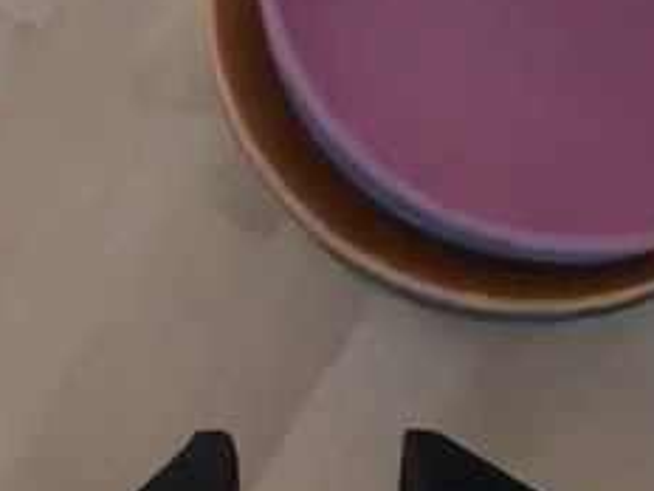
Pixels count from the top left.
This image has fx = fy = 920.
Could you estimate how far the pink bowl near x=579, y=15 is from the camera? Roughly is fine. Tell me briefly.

Its depth is about 230 millimetres.

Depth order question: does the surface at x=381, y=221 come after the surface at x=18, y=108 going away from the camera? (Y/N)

N

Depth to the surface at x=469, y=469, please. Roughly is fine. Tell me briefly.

Maybe 96 millimetres.

